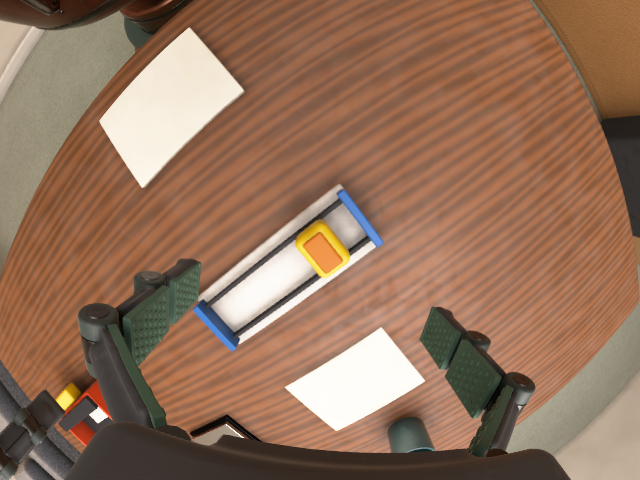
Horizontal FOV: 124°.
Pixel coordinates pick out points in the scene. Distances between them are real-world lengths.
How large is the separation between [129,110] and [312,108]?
9.59 inches

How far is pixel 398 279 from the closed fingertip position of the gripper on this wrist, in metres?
0.223

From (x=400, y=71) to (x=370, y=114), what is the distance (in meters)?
0.070

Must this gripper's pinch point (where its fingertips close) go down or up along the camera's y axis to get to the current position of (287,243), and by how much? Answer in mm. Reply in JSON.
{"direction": "up", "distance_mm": 34}

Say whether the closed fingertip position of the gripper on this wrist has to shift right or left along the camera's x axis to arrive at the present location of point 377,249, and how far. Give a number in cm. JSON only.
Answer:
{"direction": "right", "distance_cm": 7.2}

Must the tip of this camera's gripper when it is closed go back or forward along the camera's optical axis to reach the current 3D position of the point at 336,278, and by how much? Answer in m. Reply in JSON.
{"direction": "forward", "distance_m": 0.198}

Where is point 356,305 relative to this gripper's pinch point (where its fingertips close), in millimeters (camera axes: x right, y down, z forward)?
(49, 46, 206)

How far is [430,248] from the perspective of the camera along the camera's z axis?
1.166 ft

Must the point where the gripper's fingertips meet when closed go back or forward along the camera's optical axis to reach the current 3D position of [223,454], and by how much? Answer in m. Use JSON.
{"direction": "back", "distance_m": 0.131}

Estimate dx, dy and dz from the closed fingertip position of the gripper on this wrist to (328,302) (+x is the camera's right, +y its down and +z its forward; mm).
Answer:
(13, 42, 205)

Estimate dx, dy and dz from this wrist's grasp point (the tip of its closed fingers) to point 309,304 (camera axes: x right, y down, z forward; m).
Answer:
(-0.011, 0.045, 0.205)

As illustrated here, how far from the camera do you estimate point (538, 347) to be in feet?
1.294

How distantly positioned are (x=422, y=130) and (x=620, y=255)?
0.488m

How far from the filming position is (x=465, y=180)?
0.337 metres

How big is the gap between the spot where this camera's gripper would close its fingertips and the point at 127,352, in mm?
111

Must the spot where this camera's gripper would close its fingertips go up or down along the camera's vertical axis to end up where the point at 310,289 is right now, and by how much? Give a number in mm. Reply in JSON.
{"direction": "down", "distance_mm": 22}

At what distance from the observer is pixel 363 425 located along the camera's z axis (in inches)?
16.57

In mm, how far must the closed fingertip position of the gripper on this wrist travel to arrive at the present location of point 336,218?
184

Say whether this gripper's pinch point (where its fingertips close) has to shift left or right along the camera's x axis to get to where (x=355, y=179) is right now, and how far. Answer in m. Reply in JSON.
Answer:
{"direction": "right", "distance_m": 0.043}

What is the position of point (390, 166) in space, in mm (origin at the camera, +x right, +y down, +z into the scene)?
(83, -87, 334)
